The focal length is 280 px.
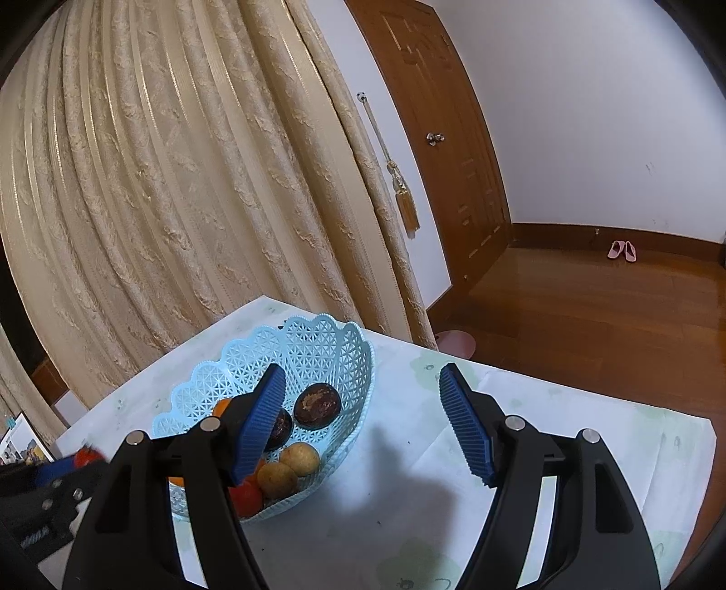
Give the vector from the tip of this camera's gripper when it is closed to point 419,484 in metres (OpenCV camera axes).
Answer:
(0.035, 0.077, 0.010)

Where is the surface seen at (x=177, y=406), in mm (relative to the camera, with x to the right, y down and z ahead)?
(-180, 107, 217)

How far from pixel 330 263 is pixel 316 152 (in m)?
0.355

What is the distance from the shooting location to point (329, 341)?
0.832 ft

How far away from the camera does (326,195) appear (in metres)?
0.835

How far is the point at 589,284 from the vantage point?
1272 mm

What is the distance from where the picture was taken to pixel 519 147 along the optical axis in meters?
1.626

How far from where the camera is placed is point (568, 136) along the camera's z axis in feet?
4.205

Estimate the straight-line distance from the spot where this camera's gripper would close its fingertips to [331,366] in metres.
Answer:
0.122

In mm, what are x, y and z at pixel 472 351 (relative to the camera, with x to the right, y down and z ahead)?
(543, 260, 1260)

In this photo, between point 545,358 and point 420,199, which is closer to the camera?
point 545,358

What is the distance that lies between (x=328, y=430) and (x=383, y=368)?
0.078 m

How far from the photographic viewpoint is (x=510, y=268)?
1.783 meters

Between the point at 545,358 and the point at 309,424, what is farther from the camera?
the point at 545,358

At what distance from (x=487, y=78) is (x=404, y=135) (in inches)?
45.56

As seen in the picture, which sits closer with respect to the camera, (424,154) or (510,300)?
(424,154)

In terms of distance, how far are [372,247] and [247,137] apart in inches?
21.21

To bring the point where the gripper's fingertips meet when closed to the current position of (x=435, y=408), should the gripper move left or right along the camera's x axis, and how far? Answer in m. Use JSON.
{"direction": "right", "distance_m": 0.054}

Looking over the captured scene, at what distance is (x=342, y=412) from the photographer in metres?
0.207

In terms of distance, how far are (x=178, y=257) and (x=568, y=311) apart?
1.689 m

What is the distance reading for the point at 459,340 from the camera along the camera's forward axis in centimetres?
136.5

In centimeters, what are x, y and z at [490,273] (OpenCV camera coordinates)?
(92.6, -17.3, 183.1)

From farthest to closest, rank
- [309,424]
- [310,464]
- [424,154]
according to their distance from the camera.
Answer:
[424,154] → [309,424] → [310,464]

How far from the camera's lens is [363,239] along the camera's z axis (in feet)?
2.947

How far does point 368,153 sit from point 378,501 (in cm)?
91.7

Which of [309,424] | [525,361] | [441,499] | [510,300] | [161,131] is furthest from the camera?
[510,300]

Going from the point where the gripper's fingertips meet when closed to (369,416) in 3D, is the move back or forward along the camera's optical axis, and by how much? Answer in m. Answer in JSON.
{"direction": "forward", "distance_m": 0.075}
